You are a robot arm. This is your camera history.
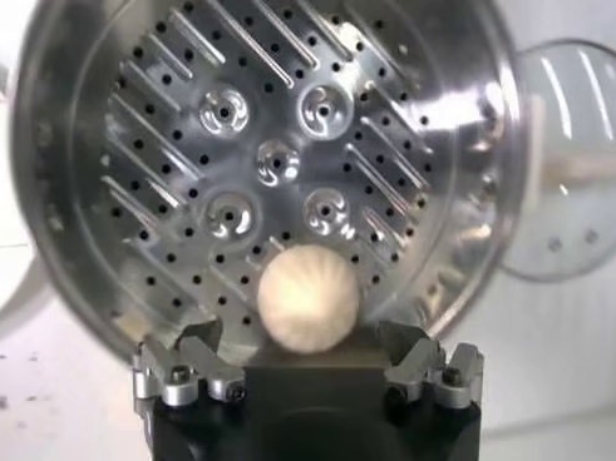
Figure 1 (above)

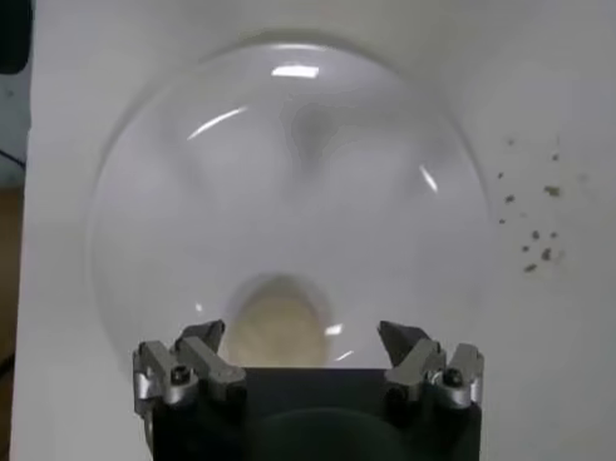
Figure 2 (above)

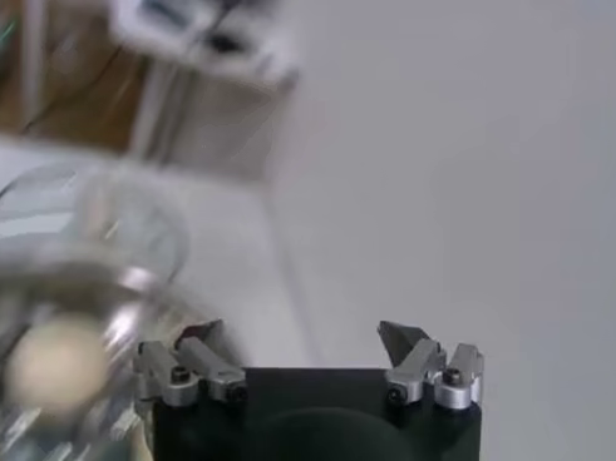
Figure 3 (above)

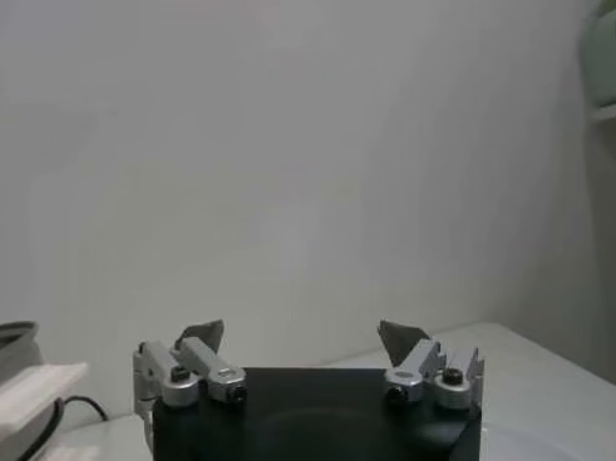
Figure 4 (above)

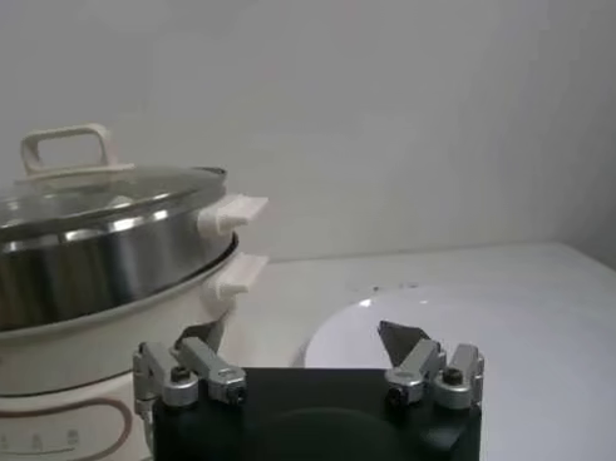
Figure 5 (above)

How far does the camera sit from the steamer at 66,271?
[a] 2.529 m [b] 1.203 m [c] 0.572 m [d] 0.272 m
d
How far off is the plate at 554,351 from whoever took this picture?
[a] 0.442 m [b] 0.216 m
a
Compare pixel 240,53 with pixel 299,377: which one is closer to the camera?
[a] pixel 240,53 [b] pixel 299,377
b
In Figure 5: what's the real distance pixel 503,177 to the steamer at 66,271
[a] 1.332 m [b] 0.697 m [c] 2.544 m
b
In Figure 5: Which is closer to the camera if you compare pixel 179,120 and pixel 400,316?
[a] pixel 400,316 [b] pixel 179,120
a
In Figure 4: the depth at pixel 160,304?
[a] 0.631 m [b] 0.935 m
a
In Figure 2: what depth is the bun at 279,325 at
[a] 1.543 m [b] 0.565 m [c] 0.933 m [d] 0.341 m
d
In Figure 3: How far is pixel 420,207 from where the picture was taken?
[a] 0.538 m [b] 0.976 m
a
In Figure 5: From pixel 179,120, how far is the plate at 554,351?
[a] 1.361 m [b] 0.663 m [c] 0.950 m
b
